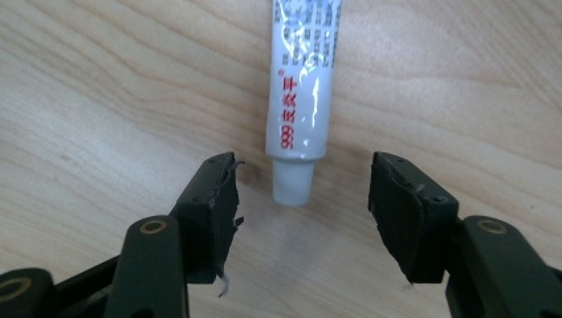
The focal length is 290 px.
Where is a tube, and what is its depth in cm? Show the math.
Pixel: (302, 85)
Edges: (270, 101), (331, 103)
Apparent span = sqrt((331 - 270)^2 + (103 - 101)^2) = 61 px
Physical span: about 1.9 cm
Distance = focal length * physical span / apparent span = 290 * 1.9 / 61 = 9.0 cm
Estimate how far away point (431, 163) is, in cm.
11.5
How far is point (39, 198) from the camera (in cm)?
11.6
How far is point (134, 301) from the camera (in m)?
0.048
